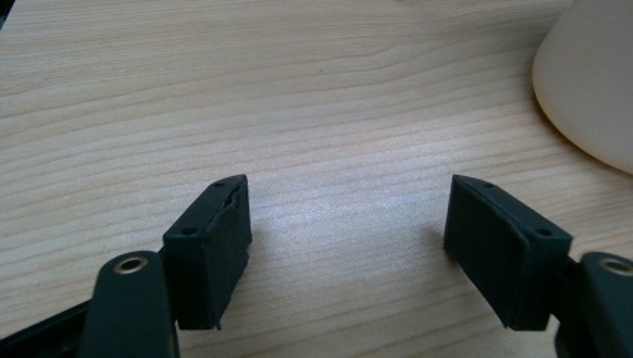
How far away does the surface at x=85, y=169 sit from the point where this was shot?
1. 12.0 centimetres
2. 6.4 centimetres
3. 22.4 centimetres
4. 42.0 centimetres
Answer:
1
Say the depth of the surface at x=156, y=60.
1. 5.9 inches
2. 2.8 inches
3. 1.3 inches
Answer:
1
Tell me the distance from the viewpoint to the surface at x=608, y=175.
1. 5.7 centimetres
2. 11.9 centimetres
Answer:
2
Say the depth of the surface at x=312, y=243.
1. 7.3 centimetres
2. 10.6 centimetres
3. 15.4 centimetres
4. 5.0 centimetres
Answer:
2
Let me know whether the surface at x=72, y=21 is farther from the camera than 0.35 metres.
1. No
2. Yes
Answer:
1
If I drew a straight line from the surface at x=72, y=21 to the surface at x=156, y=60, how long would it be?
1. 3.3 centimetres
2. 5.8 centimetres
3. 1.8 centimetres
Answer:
2
